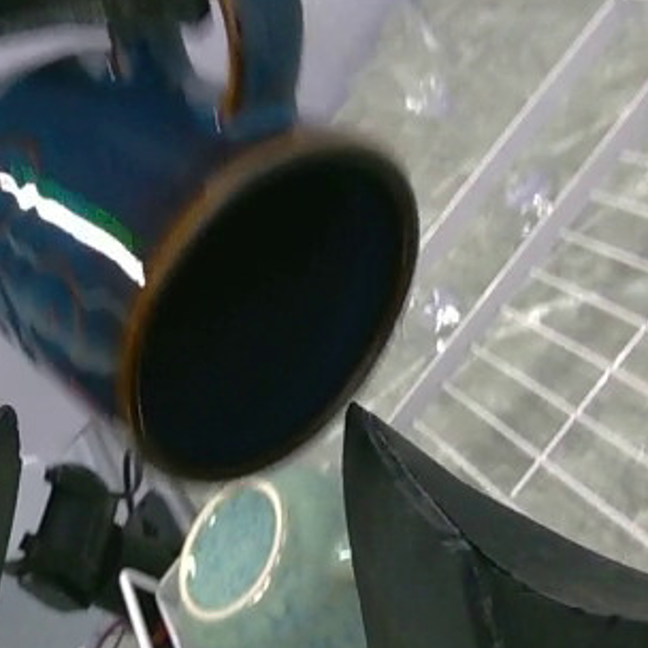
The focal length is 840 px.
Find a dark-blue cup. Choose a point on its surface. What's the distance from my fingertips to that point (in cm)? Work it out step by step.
Where the fingertips would meet: pixel (175, 428), depth ≈ 14.9 cm
Dark-blue cup: pixel (192, 252), depth ≈ 11.5 cm
Forward = object depth - fingertip depth = 11.5 - 14.9 = -3.4 cm
Right of the fingertips ≈ 0.4 cm
Down from the fingertips ≈ -2.8 cm
Distance = sqrt(forward^2 + right^2 + down^2) = sqrt((-3.4)^2 + 0.4^2 + (-2.8)^2) = 4.4 cm
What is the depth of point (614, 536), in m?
0.394
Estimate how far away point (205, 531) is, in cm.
42.1
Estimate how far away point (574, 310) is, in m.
0.482
